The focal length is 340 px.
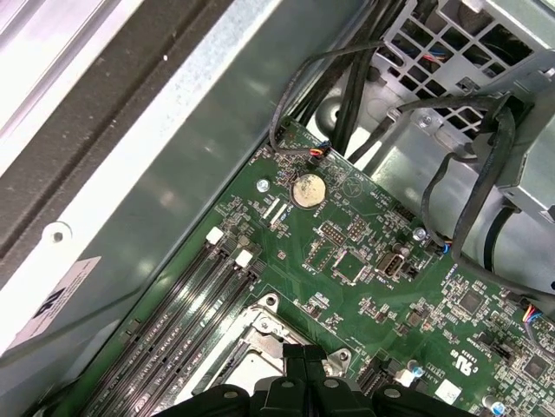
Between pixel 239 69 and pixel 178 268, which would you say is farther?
pixel 178 268

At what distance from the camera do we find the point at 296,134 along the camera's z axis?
0.212 meters

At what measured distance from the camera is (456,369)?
211 millimetres

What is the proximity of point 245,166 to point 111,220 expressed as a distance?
4.80 inches

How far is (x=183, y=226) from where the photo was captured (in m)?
0.190

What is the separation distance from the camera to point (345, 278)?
21.0 cm

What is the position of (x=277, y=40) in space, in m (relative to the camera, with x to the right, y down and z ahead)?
(0.000, -0.058, 0.115)

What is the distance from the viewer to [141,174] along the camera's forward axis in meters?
0.061

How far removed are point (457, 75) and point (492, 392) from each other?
0.628 ft

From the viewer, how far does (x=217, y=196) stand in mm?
206

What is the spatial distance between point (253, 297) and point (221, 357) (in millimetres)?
40

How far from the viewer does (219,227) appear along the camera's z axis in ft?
0.683

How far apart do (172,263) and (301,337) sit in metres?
0.089

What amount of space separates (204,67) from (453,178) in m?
0.212

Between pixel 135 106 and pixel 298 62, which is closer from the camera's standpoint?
pixel 135 106

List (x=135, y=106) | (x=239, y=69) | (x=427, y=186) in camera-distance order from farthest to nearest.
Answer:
1. (x=427, y=186)
2. (x=239, y=69)
3. (x=135, y=106)

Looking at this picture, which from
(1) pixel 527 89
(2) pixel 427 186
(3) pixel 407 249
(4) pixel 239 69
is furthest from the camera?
(2) pixel 427 186

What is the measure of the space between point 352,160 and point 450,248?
0.080m

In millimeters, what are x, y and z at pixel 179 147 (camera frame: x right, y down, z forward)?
(-30, -20, 105)

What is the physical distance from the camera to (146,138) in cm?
6.1

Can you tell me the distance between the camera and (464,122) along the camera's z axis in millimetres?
211

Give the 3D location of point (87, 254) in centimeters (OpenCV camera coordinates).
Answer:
(-5.3, 1.2, 9.5)

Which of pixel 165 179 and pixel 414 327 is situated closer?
pixel 165 179
